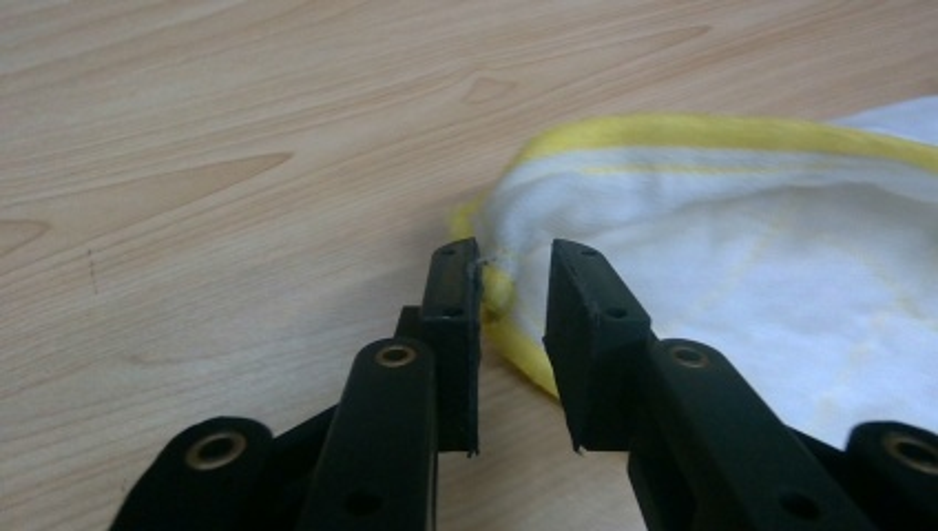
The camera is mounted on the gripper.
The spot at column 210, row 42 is zero centimetres above the table.
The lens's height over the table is thirteen centimetres.
